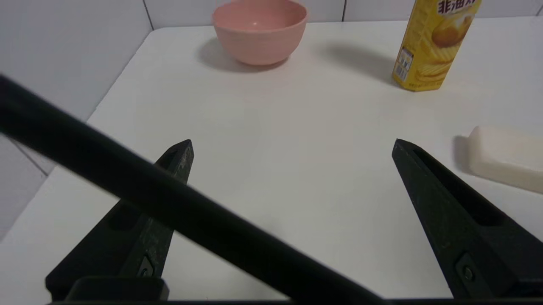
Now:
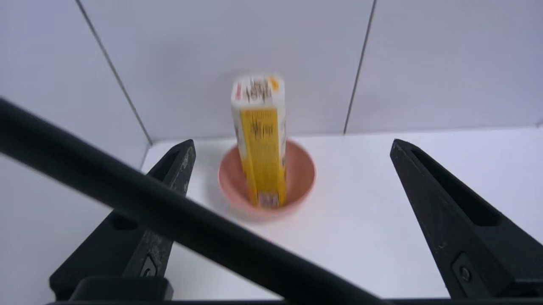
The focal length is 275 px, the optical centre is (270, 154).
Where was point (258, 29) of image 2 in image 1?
out of view
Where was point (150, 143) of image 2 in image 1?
[152, 28]
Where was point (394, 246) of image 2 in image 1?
[392, 83]
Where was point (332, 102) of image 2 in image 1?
out of view
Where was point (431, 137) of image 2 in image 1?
hidden
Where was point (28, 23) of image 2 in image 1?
out of view
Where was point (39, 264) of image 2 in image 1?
[34, 28]
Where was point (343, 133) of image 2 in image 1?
[343, 19]
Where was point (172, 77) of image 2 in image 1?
out of view
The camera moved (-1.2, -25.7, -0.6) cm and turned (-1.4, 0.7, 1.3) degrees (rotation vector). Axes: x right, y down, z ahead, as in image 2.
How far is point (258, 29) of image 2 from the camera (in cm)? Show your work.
In image 1: out of view, so can't triangulate
Estimated depth ≈ 40.7 cm
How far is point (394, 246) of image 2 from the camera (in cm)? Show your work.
In image 1: (392, 83)
Lens distortion: small
Corrected for the turn = (392, 83) rotated by (1.4, -0.7, -1.3) degrees = (387, 73)
Shift in y = 73 - 246 = -173 px
Pixels from centre = 73 - 154 = -81 px
Depth = (focal length × move down - pixels from centre × move ahead) / shift = (275 × (-25.7) - (-81) × (-0.6)) / (-173) = (-7067.5 - 48.6) / (-173) = -7116.1 / (-173) = 41.1 cm
